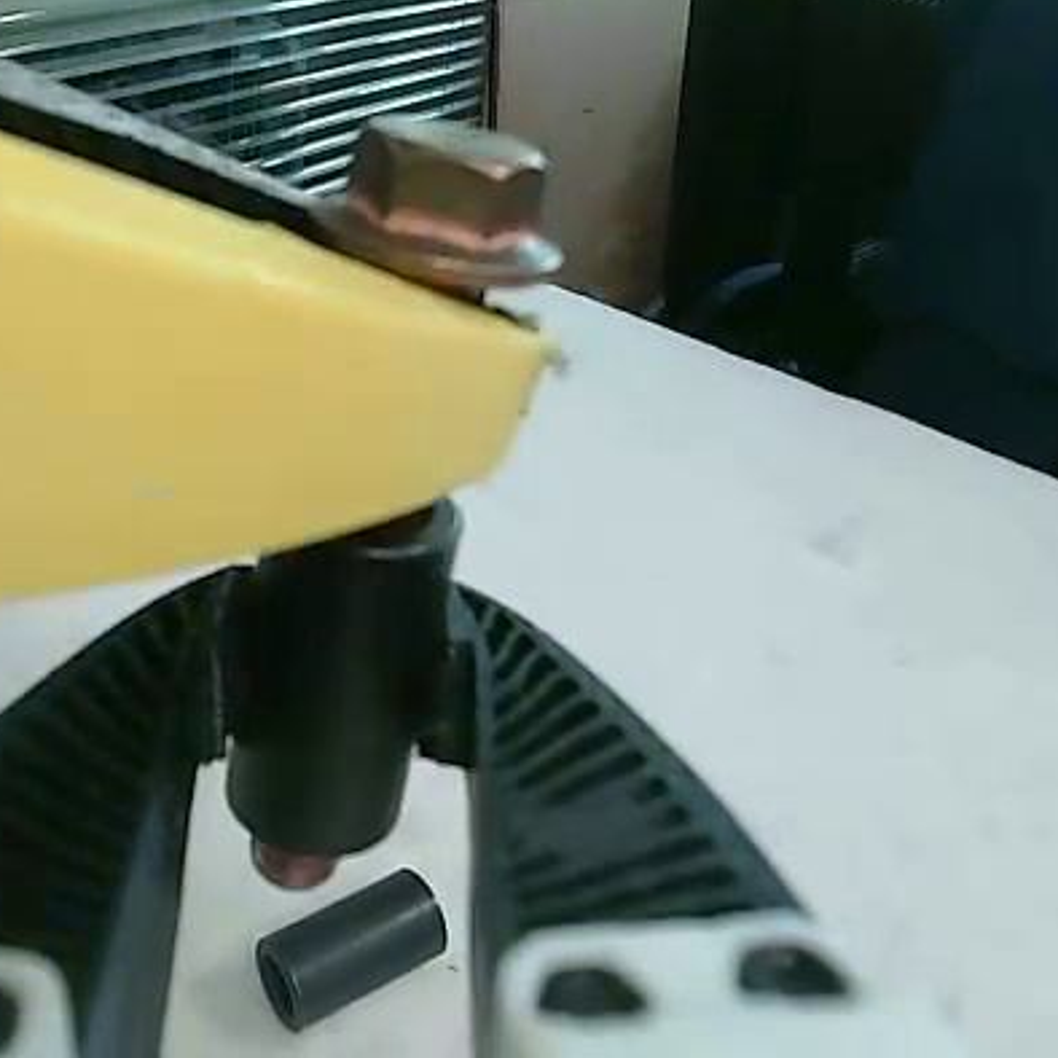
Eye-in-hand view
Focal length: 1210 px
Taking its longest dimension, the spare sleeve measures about 38 mm.
